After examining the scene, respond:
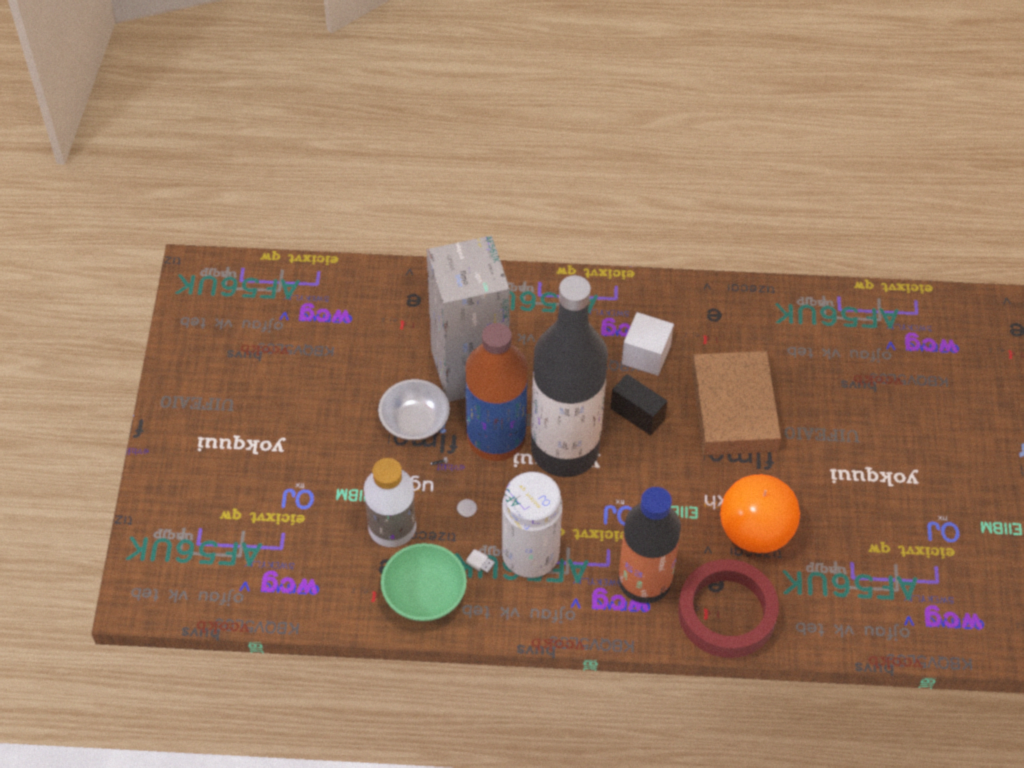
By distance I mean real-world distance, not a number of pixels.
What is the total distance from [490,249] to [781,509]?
0.410 m

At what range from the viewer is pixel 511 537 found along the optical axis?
195.5 cm

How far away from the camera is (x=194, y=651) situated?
2.740 metres

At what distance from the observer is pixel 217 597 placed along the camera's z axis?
2.002 m

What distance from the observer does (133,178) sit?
126.64 inches

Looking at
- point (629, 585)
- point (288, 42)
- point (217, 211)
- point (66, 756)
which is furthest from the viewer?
point (288, 42)

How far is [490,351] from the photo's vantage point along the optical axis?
1949 millimetres

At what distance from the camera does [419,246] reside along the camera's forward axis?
3143 millimetres

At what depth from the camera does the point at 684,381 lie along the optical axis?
7.072ft

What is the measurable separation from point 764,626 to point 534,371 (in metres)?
0.355

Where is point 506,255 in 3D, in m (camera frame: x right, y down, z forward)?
(-0.009, -0.212, 3.134)

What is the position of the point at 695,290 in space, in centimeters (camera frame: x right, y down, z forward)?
(21.5, -10.9, 222.5)

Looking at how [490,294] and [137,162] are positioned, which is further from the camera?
[137,162]

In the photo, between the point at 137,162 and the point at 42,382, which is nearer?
the point at 42,382

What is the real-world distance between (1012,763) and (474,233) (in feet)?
3.940

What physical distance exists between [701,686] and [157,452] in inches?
38.35

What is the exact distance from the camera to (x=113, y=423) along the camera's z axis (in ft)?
9.679

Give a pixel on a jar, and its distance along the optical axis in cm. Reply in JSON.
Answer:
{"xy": [531, 524], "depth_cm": 191.9}
